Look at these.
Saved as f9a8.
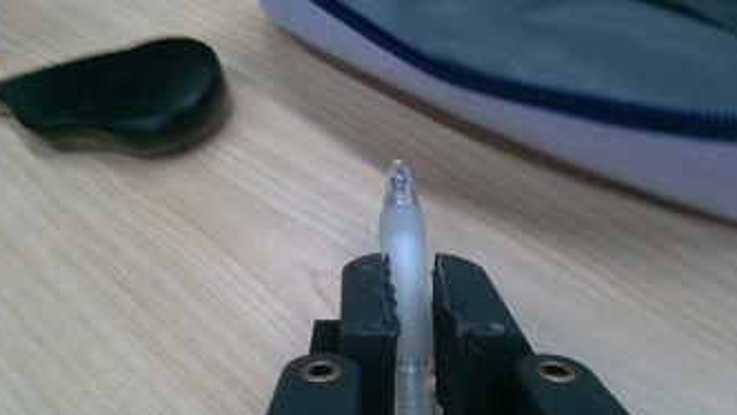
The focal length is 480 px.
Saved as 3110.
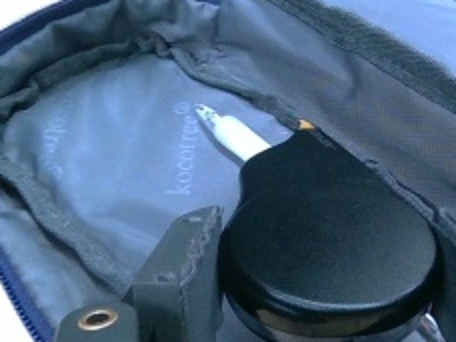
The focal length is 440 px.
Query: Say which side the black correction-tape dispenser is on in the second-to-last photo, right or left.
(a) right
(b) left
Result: (b)
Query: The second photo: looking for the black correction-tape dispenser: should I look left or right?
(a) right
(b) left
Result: (a)
